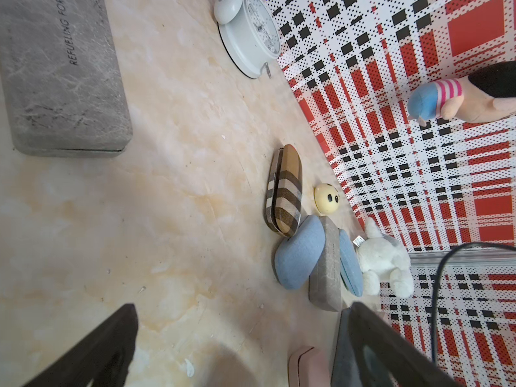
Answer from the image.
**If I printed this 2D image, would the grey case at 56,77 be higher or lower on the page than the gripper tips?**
higher

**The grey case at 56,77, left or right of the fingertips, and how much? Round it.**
12 cm left

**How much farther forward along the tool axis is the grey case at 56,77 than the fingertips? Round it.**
9 cm

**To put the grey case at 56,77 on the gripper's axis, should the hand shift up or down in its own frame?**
up

